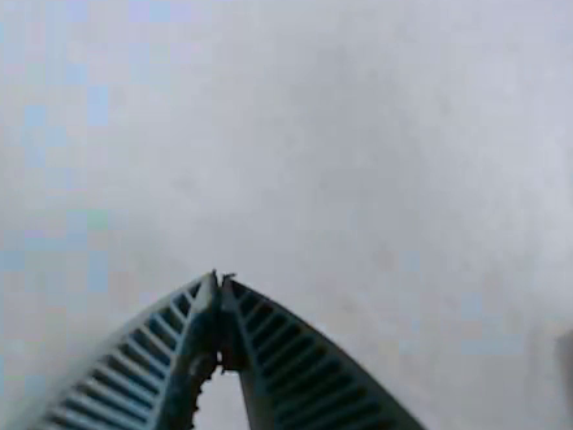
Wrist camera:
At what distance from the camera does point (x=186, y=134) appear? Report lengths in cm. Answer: 16
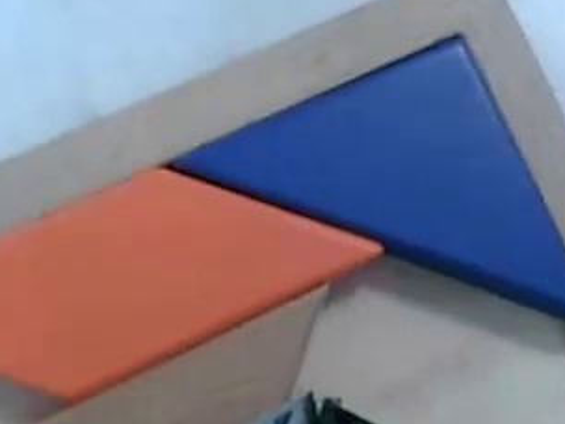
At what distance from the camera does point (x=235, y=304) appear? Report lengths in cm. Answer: 12
